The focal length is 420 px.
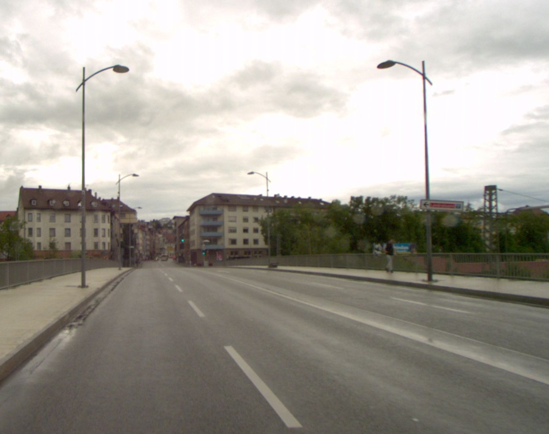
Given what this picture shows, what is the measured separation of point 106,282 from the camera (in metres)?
18.5

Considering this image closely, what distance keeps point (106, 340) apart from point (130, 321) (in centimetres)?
209

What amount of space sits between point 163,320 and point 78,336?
2.24m

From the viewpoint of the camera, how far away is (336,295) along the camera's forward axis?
15.4m

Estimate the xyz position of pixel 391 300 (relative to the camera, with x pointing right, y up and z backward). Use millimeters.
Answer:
(3148, -2487, -13842)

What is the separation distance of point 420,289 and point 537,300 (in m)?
4.78

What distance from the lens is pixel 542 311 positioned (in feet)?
43.8

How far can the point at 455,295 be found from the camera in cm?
1642

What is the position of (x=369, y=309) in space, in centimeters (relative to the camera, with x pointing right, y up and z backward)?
(220, -235, -1181)

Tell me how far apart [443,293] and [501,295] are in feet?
7.79

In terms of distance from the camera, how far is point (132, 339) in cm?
735

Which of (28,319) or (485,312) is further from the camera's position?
(485,312)

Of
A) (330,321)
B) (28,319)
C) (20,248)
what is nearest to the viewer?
(28,319)

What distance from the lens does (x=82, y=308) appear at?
10488mm

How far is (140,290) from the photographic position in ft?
54.8

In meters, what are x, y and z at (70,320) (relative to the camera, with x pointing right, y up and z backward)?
(-4.61, -2.36, -8.77)

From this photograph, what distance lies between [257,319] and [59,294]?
7.54 meters

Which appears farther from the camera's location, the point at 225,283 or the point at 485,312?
the point at 225,283

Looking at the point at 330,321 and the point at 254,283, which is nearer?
the point at 330,321

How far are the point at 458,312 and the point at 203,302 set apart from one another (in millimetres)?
6294

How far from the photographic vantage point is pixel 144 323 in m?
8.77

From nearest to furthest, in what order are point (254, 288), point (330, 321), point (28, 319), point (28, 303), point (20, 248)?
point (28, 319) → point (330, 321) → point (28, 303) → point (254, 288) → point (20, 248)

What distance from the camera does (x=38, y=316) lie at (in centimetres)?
852
